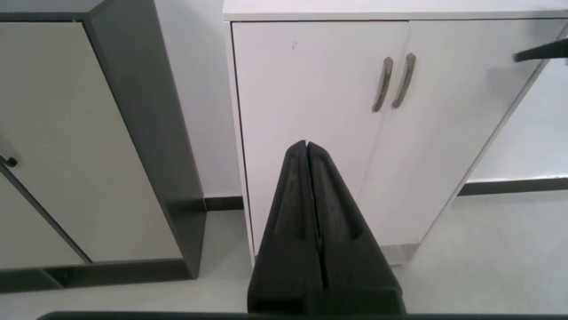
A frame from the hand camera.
> Tell me the distance between the point at x=40, y=76 and the point at x=228, y=184. Measure in mm. Format: JSON
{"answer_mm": 598}
> Farther one, the point at x=228, y=204 or the point at x=494, y=115? Format: JSON
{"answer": "point at x=228, y=204"}
> Guess how far the point at x=40, y=76 is from the lens. Measure in mm. Format: JSON
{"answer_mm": 390}
> I'd like to know which is nearer the camera: the point at x=228, y=184 or the point at x=458, y=68. Format: JSON
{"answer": "point at x=458, y=68"}
> Along the viewing direction, how far away is the point at x=200, y=238, in mm? Format: JSON
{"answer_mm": 891}
> Determine whether the point at x=247, y=84 is located at a distance greater than 200 millimeters from the camera. Format: JSON
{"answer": true}
